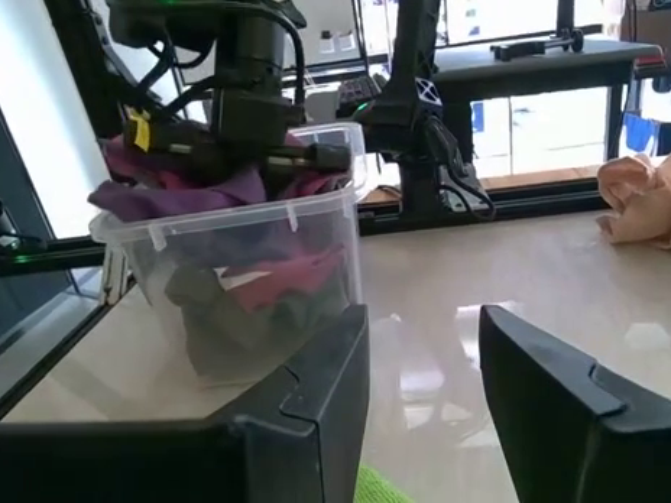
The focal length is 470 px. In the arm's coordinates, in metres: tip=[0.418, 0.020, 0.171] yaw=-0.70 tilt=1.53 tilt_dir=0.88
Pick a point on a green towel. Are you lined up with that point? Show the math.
Green towel: pixel (370, 476)
Spot straight below the gripper: below the picture
Error right in the picture ≈ -0.037 m
Error up in the picture ≈ 0.103 m
Picture right, in the arm's axes = (cos(yaw), sin(yaw)) = (cos(-0.70), sin(-0.70)) = (0.765, -0.644)
Picture up, in the arm's axes = (-sin(yaw), cos(yaw)) = (0.644, 0.765)
Move = error right × picture right + error up × picture up = -0.037 × (0.765, -0.644) + 0.103 × (0.644, 0.765) = (0.038, 0.103) m
New position = tip + move = (0.418, 0.020) + (0.038, 0.103) = (0.456, 0.123) m
Distance to move = √(0.038² + 0.103²) = 0.110 m
Lined up (within 0.02 m)? 0.110 ≥ 0.02, so no
